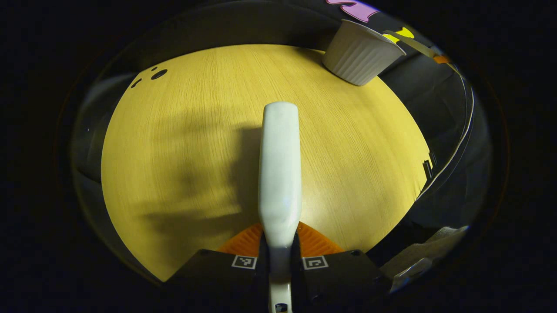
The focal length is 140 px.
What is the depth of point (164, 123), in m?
0.173
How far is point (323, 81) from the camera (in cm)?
29.1
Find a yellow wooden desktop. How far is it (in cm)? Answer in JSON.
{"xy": [174, 130], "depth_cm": 17.6}
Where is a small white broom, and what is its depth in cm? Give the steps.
Position in the image: (280, 165)
Endpoints: (258, 207), (301, 207)
Apparent size = 301 - 258 = 43 px
True size ≈ 3.4 cm
Distance from the camera = focal length × true size / apparent size = 140 × 3.4 / 43 = 11.1 cm
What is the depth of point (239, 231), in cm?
16.0
